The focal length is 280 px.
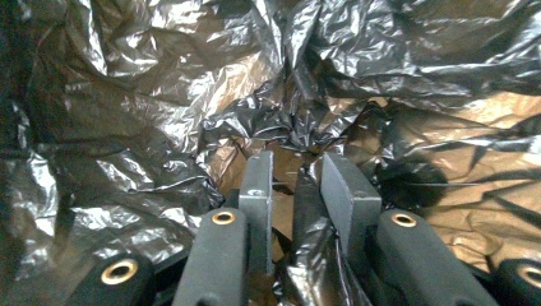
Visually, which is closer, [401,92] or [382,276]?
[382,276]

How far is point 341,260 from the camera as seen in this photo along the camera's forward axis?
0.078 meters

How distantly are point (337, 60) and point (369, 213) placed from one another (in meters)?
0.063

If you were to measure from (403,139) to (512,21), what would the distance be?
5.6 centimetres

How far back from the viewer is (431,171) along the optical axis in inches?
3.91

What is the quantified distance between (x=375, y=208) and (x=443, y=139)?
4.9cm

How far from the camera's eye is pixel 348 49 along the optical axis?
4.21 inches

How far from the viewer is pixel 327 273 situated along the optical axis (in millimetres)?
76

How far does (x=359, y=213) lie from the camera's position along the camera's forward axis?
0.070m

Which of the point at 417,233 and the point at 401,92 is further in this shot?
the point at 401,92

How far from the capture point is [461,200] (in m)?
0.097

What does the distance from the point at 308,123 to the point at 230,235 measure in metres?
0.067

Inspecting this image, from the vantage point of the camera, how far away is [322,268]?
77mm

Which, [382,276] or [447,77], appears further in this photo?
[447,77]

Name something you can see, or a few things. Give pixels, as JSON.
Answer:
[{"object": "bag", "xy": [306, 242]}]

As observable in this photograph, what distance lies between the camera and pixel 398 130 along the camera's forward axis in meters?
0.104

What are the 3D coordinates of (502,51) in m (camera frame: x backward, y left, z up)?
(-0.098, -0.082, 0.036)

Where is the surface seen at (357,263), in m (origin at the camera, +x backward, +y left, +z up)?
(-0.074, -0.023, -0.030)
